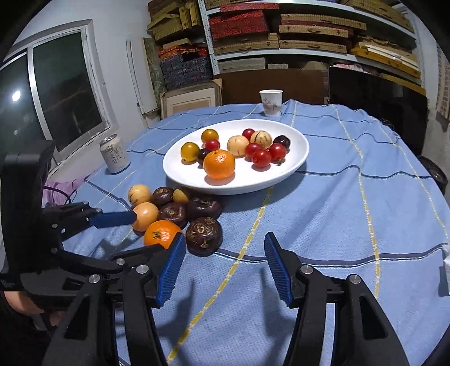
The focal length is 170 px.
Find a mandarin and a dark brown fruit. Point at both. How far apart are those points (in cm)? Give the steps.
Mandarin: at (219, 164), depth ≈ 23.7 cm
Dark brown fruit: at (204, 234), depth ≈ 17.5 cm
Gap across the image ≈ 8.3 cm
Depth gap = 23.7 − 17.5 = 6.2 cm
Distance = √(gap across the image² + depth gap²) = √(8.3² + 6.2²) = 10.4 cm
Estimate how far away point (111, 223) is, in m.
0.164
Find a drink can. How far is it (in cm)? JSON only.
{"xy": [114, 155], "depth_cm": 35.5}
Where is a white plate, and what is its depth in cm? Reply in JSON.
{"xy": [260, 181], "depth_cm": 19.9}
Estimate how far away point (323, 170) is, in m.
0.254
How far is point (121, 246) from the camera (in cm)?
20.0
